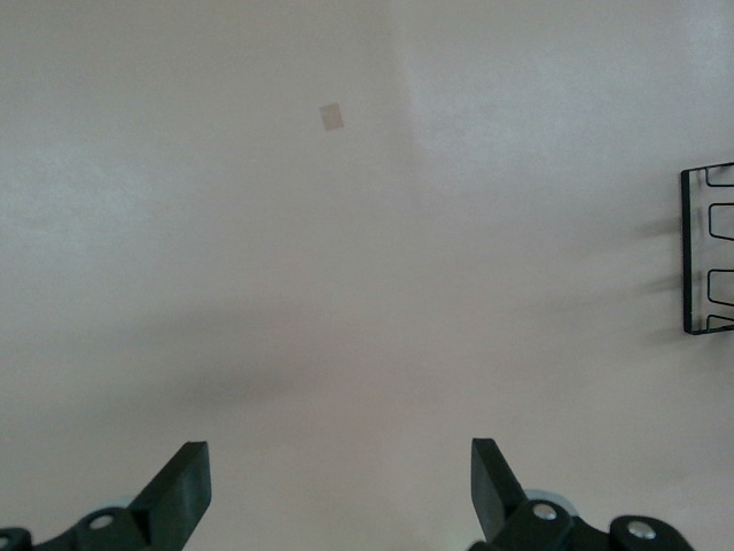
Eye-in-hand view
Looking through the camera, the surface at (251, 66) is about 54 cm away.
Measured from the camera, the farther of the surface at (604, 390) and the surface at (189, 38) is the surface at (604, 390).
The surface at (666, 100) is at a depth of 57 cm.
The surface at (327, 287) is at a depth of 58 cm.
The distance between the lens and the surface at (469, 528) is 65 cm.
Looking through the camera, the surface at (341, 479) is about 63 cm away.
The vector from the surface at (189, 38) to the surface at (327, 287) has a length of 34 cm.
